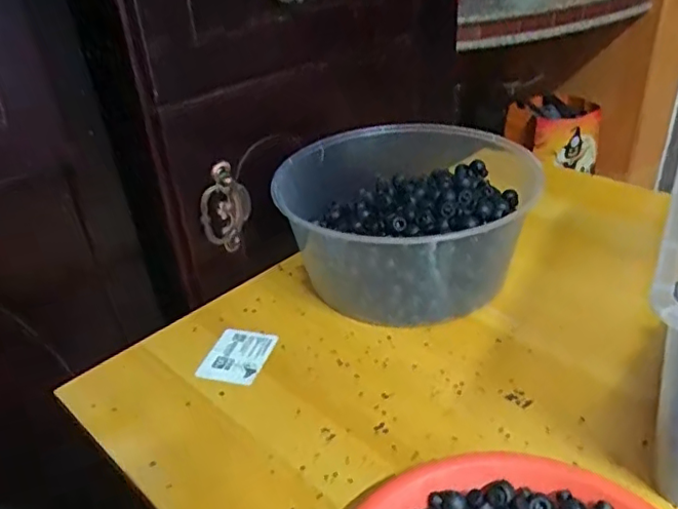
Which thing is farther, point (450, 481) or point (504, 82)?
point (504, 82)

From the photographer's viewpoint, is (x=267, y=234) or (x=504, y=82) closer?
(x=267, y=234)

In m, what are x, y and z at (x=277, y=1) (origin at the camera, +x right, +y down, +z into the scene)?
(-0.056, -0.230, 0.547)

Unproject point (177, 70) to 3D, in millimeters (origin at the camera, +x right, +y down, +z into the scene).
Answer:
(-182, -208, 679)

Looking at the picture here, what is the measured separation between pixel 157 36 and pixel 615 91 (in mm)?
1200

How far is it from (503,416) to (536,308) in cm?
13.1

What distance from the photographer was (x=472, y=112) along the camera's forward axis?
1666mm

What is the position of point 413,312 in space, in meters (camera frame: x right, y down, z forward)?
(0.061, 0.047, 0.492)

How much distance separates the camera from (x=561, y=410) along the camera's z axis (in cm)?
41.4

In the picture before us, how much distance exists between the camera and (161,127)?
0.569m

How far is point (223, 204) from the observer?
22.55 inches

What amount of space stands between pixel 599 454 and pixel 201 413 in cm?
27.2

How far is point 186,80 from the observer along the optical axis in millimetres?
709

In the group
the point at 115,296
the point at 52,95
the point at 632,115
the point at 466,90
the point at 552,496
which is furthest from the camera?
the point at 466,90

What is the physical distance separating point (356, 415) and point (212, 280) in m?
0.334

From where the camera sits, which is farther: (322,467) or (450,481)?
(322,467)

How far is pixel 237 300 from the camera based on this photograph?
562 millimetres

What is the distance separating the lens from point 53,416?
616mm

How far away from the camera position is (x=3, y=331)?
0.537m

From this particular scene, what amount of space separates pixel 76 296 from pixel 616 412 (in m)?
0.447

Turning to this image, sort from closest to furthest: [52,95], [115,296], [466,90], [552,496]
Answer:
[552,496] → [52,95] → [115,296] → [466,90]

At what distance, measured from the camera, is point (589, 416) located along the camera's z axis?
1.345ft

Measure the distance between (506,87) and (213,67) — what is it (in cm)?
101.6
